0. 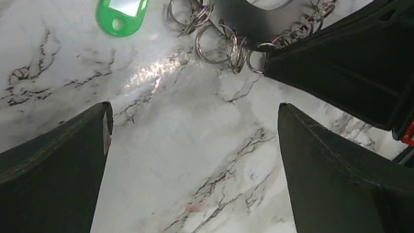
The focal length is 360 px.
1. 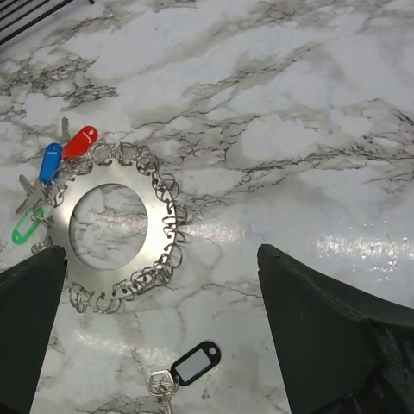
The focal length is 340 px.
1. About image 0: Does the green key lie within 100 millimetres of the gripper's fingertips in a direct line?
yes
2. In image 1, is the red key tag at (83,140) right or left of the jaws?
left
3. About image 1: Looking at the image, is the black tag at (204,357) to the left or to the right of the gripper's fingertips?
right
